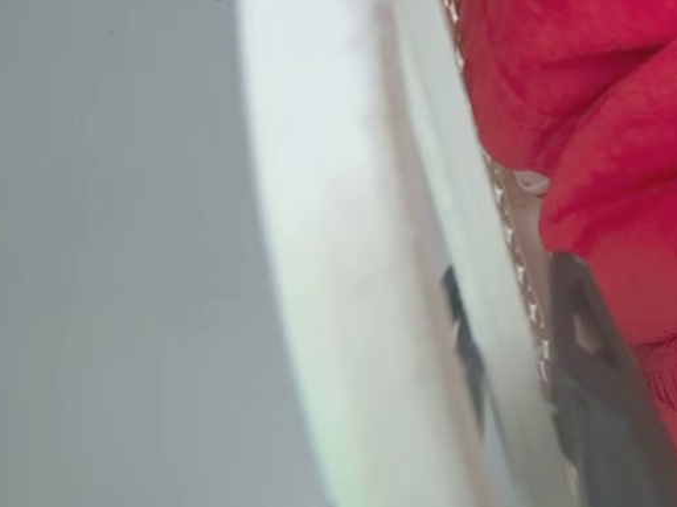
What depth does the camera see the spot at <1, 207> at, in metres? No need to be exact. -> 0.58 m.
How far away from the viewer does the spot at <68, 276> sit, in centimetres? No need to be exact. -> 55 cm.
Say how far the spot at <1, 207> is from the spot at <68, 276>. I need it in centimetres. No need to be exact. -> 8 cm.
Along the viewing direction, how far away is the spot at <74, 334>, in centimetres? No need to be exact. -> 54 cm.
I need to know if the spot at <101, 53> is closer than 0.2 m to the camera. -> No.
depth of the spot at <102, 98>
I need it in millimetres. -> 569 mm.
